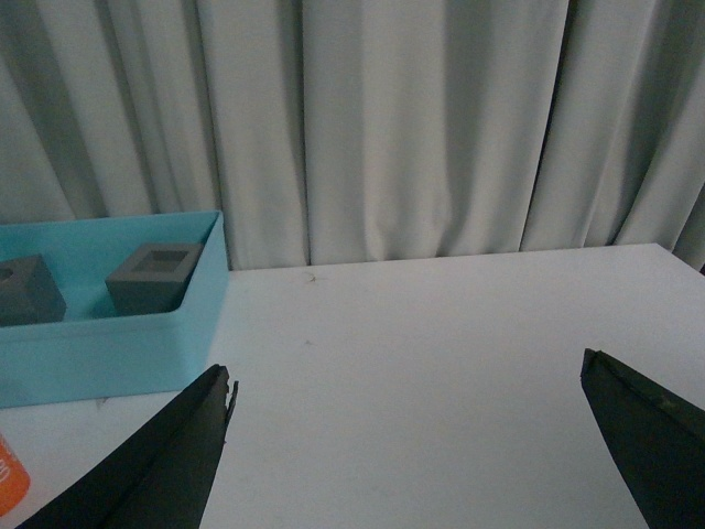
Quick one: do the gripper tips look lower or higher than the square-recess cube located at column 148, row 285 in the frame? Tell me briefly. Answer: In the frame, the gripper tips appear lower than the square-recess cube located at column 148, row 285.
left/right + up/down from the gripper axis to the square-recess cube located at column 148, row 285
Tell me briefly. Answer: It's 233 mm to the left and 184 mm down.
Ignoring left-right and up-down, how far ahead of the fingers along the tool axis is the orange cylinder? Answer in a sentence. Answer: The approach depth from the fingertips to the orange cylinder is about 136 mm.
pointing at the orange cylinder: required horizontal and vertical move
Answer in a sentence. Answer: Along its own axes, the gripper should go toward the orange cylinder by 276 mm to the left and 257 mm down.
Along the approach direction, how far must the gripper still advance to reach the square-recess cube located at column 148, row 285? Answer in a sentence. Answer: The forward offset of the square-recess cube located at column 148, row 285 from the gripper's fingertips along the gripper's axis is 327 mm.
